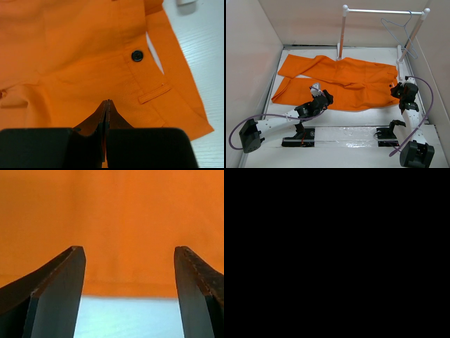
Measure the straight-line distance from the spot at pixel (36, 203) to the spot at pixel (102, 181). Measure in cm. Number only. 5
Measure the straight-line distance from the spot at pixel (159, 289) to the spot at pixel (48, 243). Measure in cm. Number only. 10
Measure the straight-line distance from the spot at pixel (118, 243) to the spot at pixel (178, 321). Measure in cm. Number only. 9
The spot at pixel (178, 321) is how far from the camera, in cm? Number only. 28
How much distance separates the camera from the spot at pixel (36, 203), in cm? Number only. 22
